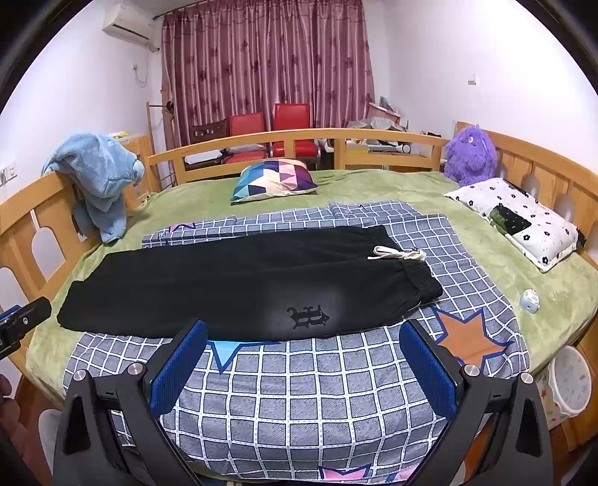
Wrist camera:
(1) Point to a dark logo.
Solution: column 307, row 316
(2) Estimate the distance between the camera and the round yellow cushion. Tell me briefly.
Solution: I can't see the round yellow cushion here.
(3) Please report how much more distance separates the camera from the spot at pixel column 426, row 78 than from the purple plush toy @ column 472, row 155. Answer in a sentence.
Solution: Taking the purple plush toy @ column 472, row 155 as the reference, the spot at pixel column 426, row 78 is farther away by 41.6 cm.
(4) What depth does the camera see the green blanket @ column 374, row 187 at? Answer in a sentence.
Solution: Measured from the camera, the green blanket @ column 374, row 187 is 103.2 cm away.
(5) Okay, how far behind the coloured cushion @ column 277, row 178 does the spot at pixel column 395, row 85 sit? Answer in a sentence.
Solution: Subtracting the depth of the coloured cushion @ column 277, row 178 from that of the spot at pixel column 395, row 85 gives 93.0 cm.
